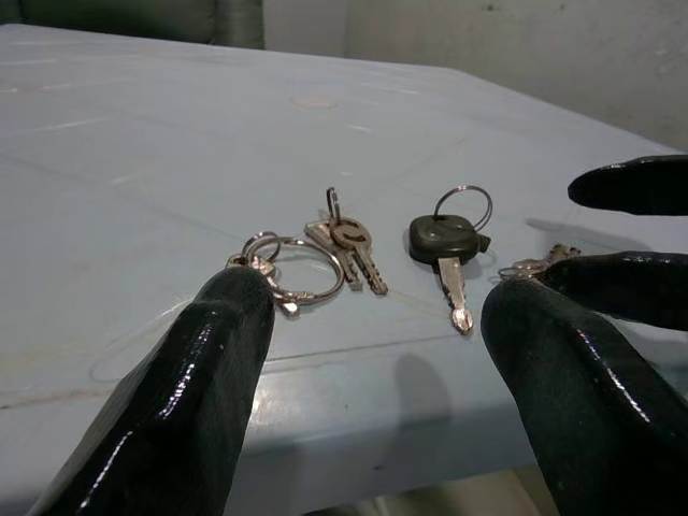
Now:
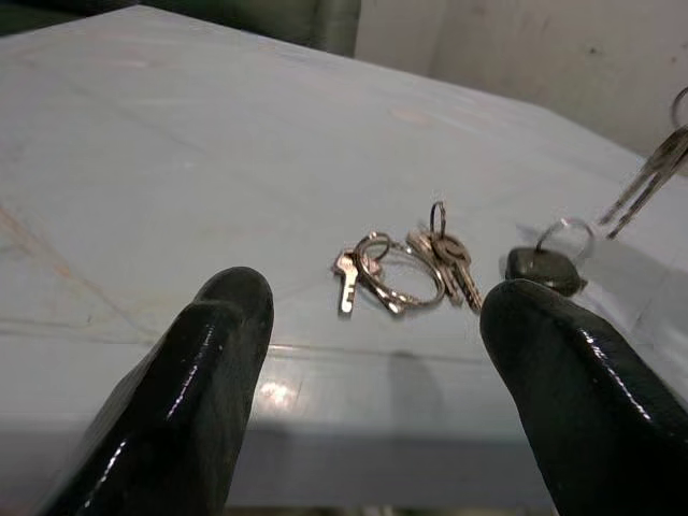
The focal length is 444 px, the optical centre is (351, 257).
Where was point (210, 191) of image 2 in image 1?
[87, 220]
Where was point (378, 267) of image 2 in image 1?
[272, 267]
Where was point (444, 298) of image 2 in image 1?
[343, 285]
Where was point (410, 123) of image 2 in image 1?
[314, 107]
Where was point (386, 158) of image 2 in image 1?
[287, 149]
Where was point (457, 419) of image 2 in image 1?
[355, 411]
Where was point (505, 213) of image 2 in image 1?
[410, 184]
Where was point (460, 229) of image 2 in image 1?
[363, 210]
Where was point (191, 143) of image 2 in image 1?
[68, 170]
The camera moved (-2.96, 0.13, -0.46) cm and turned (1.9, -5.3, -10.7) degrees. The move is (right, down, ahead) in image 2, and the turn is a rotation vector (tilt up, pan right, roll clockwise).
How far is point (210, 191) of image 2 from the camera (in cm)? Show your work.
In image 1: (87, 220)
Lens distortion: small
Without the rotation = (87, 220) rotated by (-1.9, 5.3, 10.7) degrees = (150, 194)
Disparity in x = 150 - 210 = -60 px
Pixels from centre = 150 - 351 = -201 px
Depth = (focal length * move right - pixels from centre * move ahead) / disparity = (444 * (-2.96) - (-201) * (-0.46)) / (-60) = (-1314.24 - 92.46) / (-60) = -1406.7 / (-60) = 23.4 cm
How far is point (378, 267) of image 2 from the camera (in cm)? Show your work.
In image 1: (272, 267)
Lens distortion: small
Without the rotation = (272, 267) rotated by (-1.9, 5.3, 10.7) degrees = (312, 271)
Disparity in x = 312 - 378 = -66 px
Pixels from centre = 312 - 351 = -39 px
Depth = (focal length * move right - pixels from centre * move ahead) / disparity = (444 * (-2.96) - (-39) * (-0.46)) / (-66) = (-1314.24 - 17.94) / (-66) = -1332.18 / (-66) = 20.2 cm
